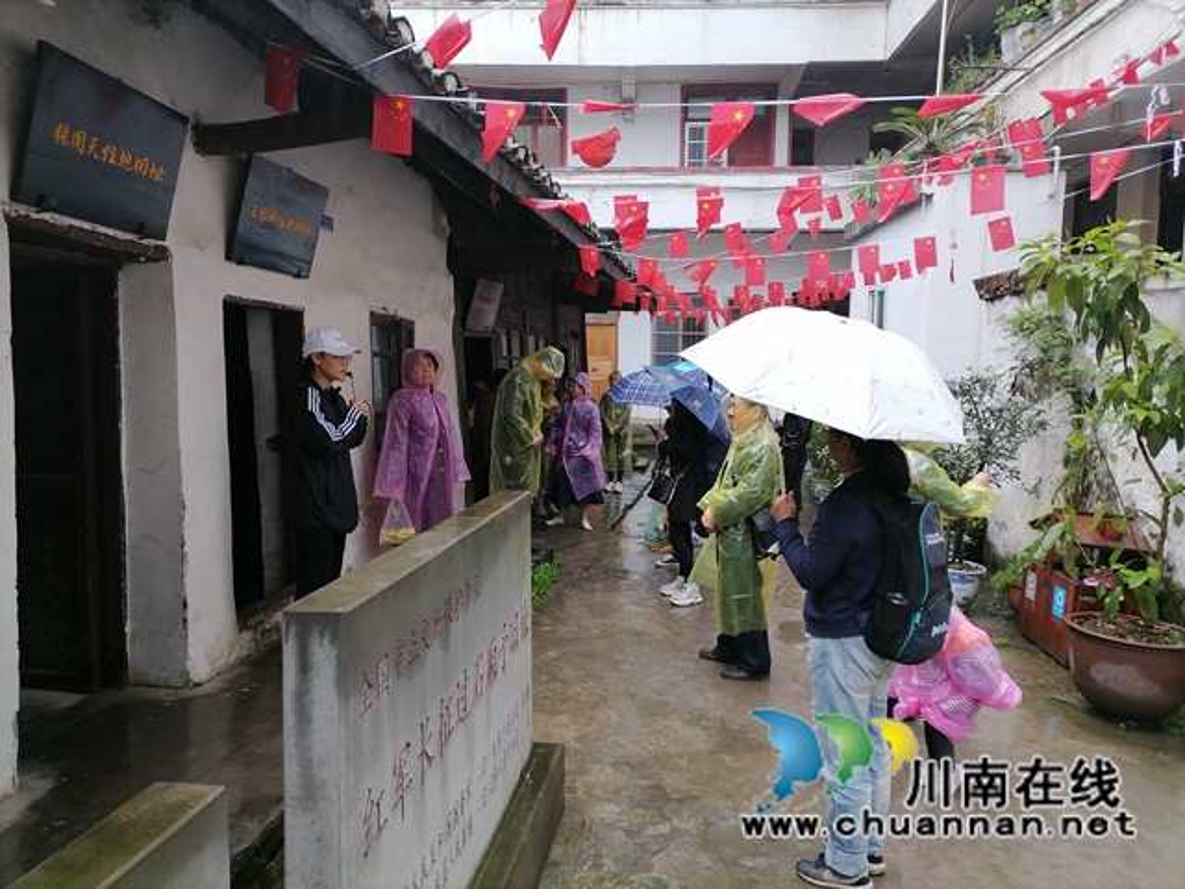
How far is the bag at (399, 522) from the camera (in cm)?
570.0
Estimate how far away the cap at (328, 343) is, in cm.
420.0
